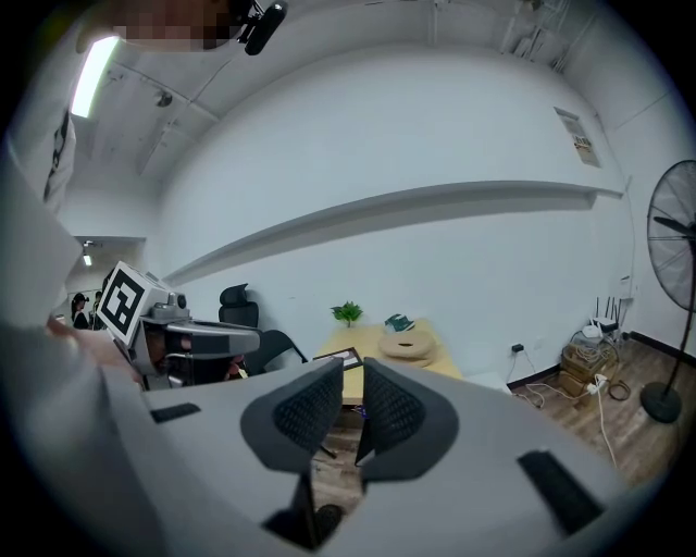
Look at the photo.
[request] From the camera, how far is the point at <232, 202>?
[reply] roughly 108.3 cm
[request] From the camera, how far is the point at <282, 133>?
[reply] roughly 91.6 cm
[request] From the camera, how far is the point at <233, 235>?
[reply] roughly 111.1 cm
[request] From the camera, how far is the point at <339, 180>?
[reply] roughly 86.9 cm
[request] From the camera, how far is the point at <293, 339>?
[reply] roughly 125.0 cm
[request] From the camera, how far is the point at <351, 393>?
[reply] roughly 47.8 cm
